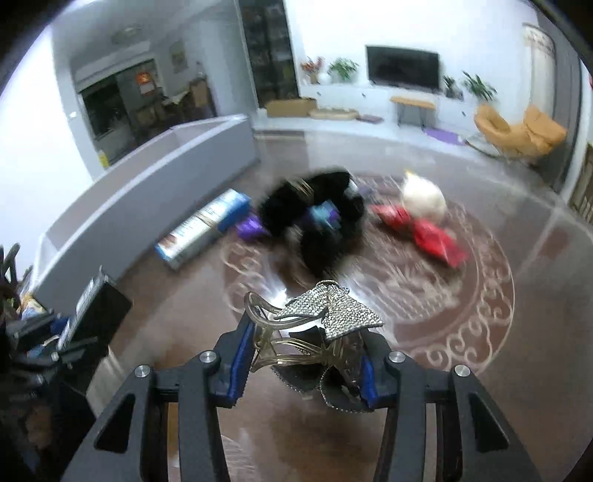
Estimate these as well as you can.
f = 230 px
The vector from the dark television near (402, 72) to the black fluffy mass near (321, 246) has a length of 274.1 centimetres.
Checking pixel (261, 70) against pixel (370, 190), the one with less depth is pixel (370, 190).
From where the picture was taken, the dark television near (402, 72) is about 171.8 centimetres away.
Comparing how far pixel (255, 195) and the black fluffy mass near (321, 246) are from the camera, the farther is pixel (255, 195).
Pixel (273, 257) lies at a distance from the low grey partition near (148, 193) of about 21.9 centimetres.
Between pixel (139, 101) and the low grey partition near (148, 193), the lens is nearest to the low grey partition near (148, 193).
Pixel (273, 257) sits 25.1 centimetres from the camera.
The camera depth at pixel (197, 342) is 18.9 centimetres.
